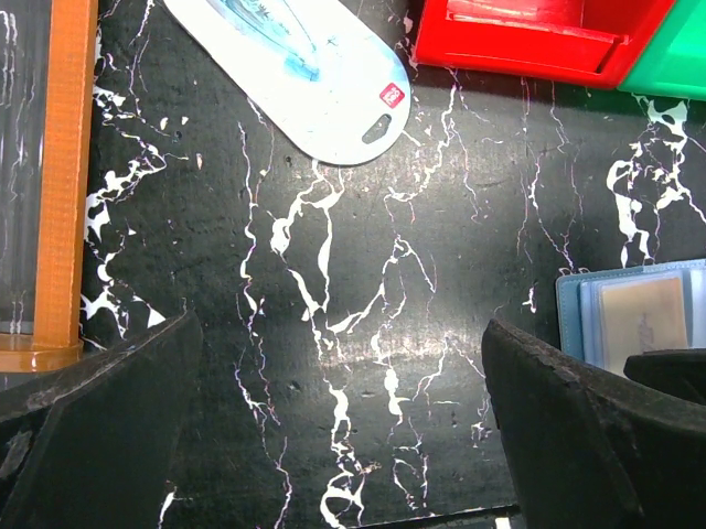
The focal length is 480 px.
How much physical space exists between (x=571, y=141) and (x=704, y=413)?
0.257 metres

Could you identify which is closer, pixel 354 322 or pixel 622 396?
pixel 622 396

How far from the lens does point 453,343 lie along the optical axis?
0.972 ft

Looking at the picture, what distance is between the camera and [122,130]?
268mm

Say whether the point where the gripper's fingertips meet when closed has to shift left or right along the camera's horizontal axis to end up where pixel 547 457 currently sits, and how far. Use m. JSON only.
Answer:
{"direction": "right", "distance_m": 0.046}

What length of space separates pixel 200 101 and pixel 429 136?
0.446 ft

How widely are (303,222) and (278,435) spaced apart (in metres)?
0.130

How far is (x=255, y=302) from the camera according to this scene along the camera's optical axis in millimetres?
281

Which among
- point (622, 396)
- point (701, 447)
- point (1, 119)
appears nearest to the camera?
point (701, 447)

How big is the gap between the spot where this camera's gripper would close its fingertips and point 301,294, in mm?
137

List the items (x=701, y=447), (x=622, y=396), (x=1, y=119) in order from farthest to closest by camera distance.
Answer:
(x=1, y=119) → (x=622, y=396) → (x=701, y=447)

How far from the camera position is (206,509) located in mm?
283

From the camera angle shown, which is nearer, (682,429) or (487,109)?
(682,429)

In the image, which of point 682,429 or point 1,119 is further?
point 1,119

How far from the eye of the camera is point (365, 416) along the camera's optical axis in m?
0.292

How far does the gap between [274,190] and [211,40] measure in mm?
91

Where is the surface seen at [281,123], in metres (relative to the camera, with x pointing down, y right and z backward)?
(-0.082, -0.041, -0.277)

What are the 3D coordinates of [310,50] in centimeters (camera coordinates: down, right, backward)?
(-12.3, -2.5, -27.4)

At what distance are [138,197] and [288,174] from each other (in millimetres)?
87

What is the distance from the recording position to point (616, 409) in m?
0.078

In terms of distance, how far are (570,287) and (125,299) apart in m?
0.270

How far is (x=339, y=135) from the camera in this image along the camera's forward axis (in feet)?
0.921

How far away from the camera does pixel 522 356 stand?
11.8 cm

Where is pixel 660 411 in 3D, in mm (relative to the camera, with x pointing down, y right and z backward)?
(24, 50, -77)

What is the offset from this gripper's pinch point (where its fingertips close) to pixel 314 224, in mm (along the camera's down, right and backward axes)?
(-43, -18, -134)

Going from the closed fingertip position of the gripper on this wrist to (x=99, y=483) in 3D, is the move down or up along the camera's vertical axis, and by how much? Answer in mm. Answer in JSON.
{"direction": "down", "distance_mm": 23}

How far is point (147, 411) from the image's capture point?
11.0cm
